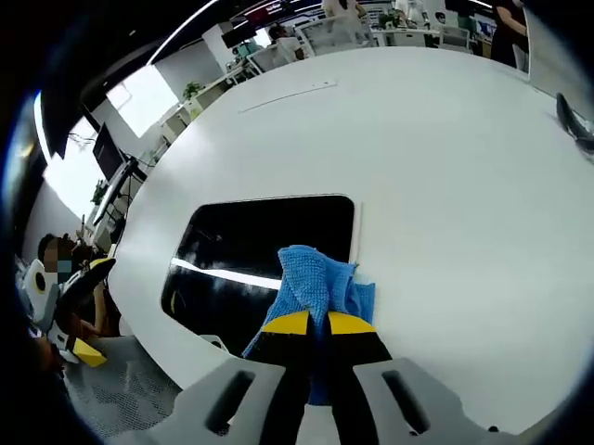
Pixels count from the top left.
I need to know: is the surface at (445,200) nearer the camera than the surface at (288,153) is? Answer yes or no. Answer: Yes.
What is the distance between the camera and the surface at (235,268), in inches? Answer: 7.0 in.
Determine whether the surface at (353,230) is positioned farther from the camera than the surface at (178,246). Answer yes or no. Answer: No.
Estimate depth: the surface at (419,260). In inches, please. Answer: 5.1 in.
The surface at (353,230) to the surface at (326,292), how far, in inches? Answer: 2.6 in.
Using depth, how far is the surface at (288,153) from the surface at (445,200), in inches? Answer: 8.0 in.
